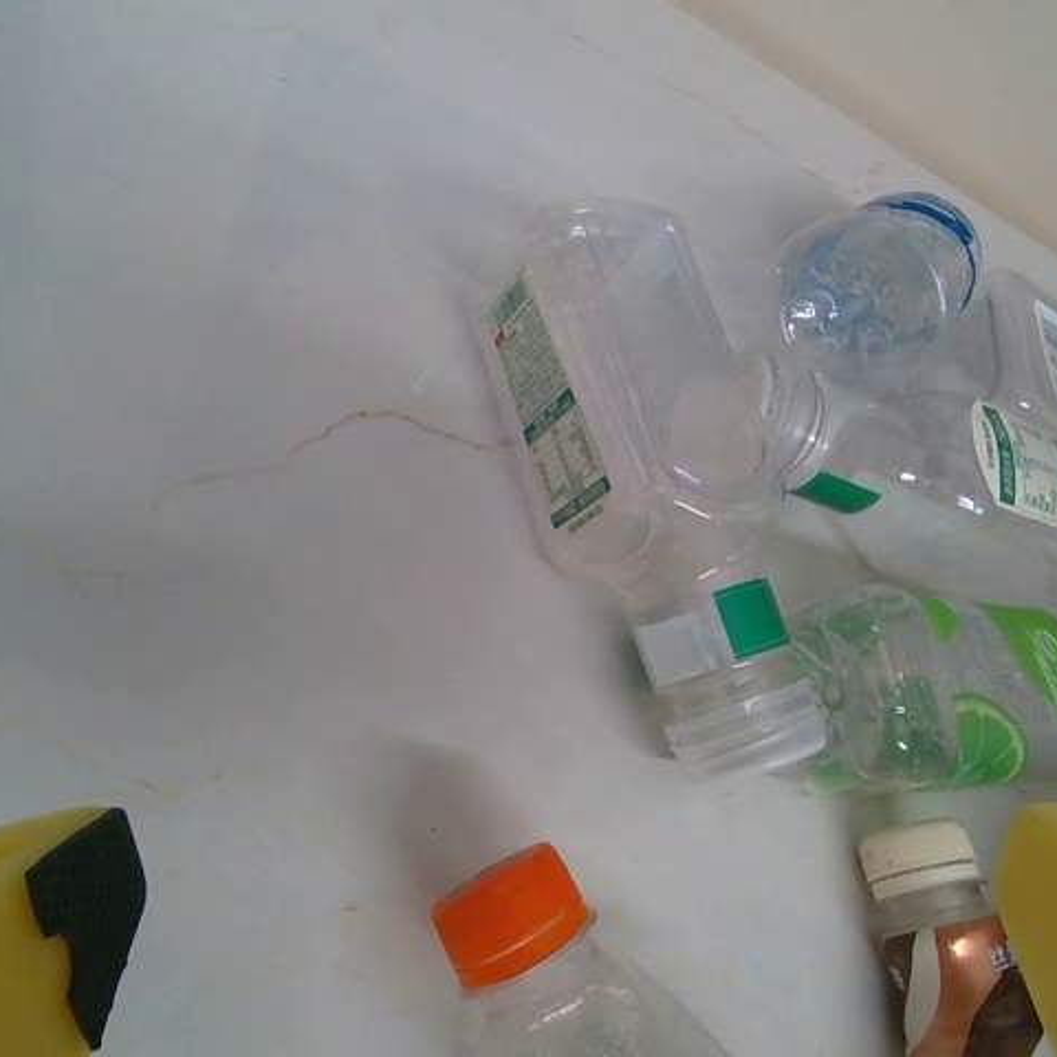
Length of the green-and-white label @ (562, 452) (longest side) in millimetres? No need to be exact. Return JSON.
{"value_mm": 71}
